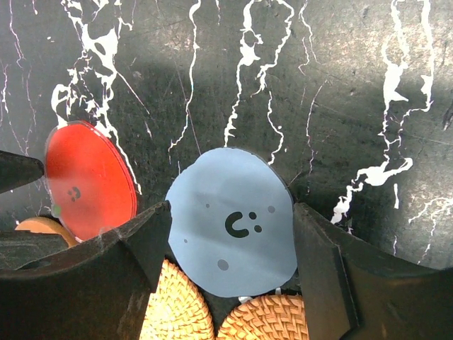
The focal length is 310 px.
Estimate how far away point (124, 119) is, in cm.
18.3
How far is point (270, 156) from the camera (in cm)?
15.2
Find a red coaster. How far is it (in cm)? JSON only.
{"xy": [89, 180], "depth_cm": 20.5}
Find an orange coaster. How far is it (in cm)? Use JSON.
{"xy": [37, 224], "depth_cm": 23.0}
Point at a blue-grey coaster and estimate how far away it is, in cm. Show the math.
Position in the image: (228, 196)
Edge pixels: (226, 148), (235, 296)
Size in the image = √((235 − 226)² + (296 − 148)²) = 148 px
Real size ≈ 8.6 cm
Depth = focal length × real size / size in the image = 310 × 8.6 / 148 = 18.0 cm
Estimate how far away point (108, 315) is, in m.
0.081
